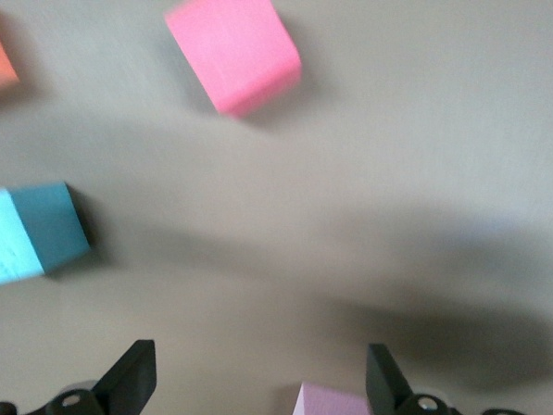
<question>What's the left-right separation from the fingertips to the orange block near (0, 74), in metres?</question>
<answer>0.196m to the left</answer>
<question>What lateral offset separates the light blue cube near (33, 229) from the gripper's fingertips, in metres?</question>
<answer>0.165m to the left</answer>
<question>In gripper coordinates, how is the pink block near (235, 42) offset from the fingertips, in metres?</question>
<answer>0.019m to the left / 0.166m up / 0.061m forward</answer>
<question>How far to go forward till I'm level with the light blue cube near (33, 229), in metres?</question>
<answer>0.088m</answer>
